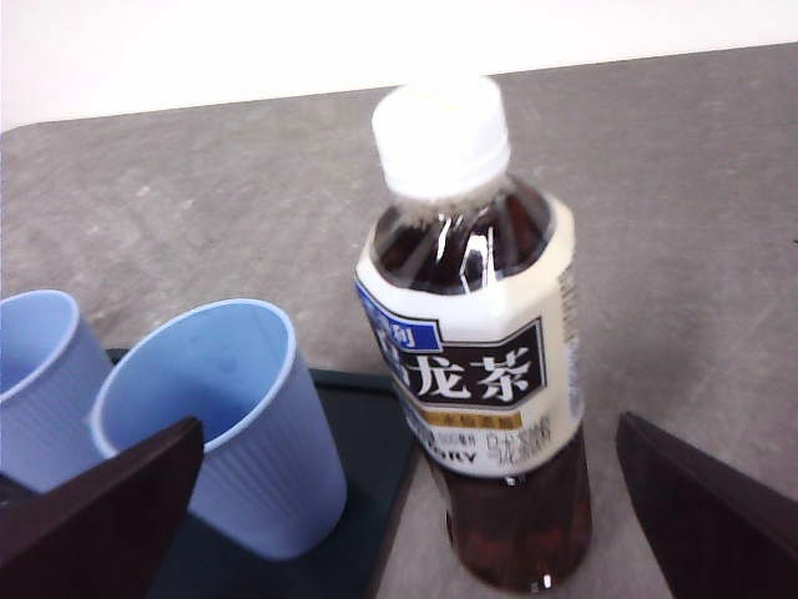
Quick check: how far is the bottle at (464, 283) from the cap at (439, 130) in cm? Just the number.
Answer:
3.6
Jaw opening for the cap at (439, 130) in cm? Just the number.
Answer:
2.9
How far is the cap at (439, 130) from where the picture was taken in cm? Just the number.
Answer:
11.7
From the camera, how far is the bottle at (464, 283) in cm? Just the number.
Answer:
13.3
